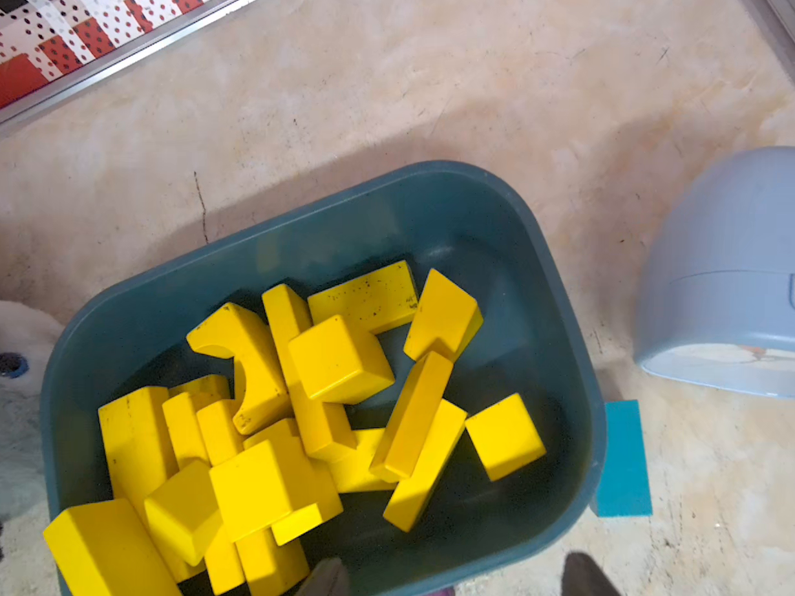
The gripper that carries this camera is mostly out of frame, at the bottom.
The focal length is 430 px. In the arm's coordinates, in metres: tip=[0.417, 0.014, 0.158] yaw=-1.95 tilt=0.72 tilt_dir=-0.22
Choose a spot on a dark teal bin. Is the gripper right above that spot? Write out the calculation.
Dark teal bin: pixel (456, 227)
Spot straight below the gripper: (483, 532)
Error right in the picture ≈ -0.013 m
Error up in the picture ≈ 0.141 m
Picture right, in the arm's axes = (cos(yaw), sin(yaw)) = (cos(-1.95), sin(-1.95)) = (-0.370, -0.929)
Picture up, in the arm's axes = (-sin(yaw), cos(yaw)) = (0.929, -0.370)
Move = error right × picture right + error up × picture up = -0.013 × (-0.370, -0.929) + 0.141 × (0.929, -0.370) = (0.136, -0.040) m
New position = tip + move = (0.417, 0.014) + (0.136, -0.040) = (0.553, -0.026) m
Distance to move = √(0.136² + (-0.040)²) = 0.142 m
Lined up (within 0.02 m)? 0.142 ≥ 0.02, so no
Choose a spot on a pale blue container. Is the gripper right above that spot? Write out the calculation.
Pale blue container: pixel (793, 267)
Spot straight below the gripper: (483, 532)
Error right in the picture ≈ 0.108 m
Error up in the picture ≈ 0.086 m
Picture right, in the arm's axes = (cos(yaw), sin(yaw)) = (cos(-1.95), sin(-1.95)) = (-0.370, -0.929)
Picture up, in the arm's axes = (-sin(yaw), cos(yaw)) = (0.929, -0.370)
Move = error right × picture right + error up × picture up = 0.108 × (-0.370, -0.929) + 0.086 × (0.929, -0.370) = (0.040, -0.132) m
New position = tip + move = (0.417, 0.014) + (0.040, -0.132) = (0.457, -0.118) m
Distance to move = √(0.040² + (-0.132)²) = 0.138 m
Lined up (within 0.02 m)? 0.138 ≥ 0.02, so no
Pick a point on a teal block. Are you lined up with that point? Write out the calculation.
Teal block: pixel (621, 456)
Spot straight below the gripper: (483, 532)
Error right in the picture ≈ 0.064 m
Error up in the picture ≈ 0.030 m
Picture right, in the arm's axes = (cos(yaw), sin(yaw)) = (cos(-1.95), sin(-1.95)) = (-0.370, -0.929)
Picture up, in the arm's axes = (-sin(yaw), cos(yaw)) = (0.929, -0.370)
Move = error right × picture right + error up × picture up = 0.064 × (-0.370, -0.929) + 0.030 × (0.929, -0.370) = (0.004, -0.071) m
New position = tip + move = (0.417, 0.014) + (0.004, -0.071) = (0.421, -0.057) m
Distance to move = √(0.004² + (-0.071)²) = 0.071 m
Lined up (within 0.02 m)? 0.071 ≥ 0.02, so no
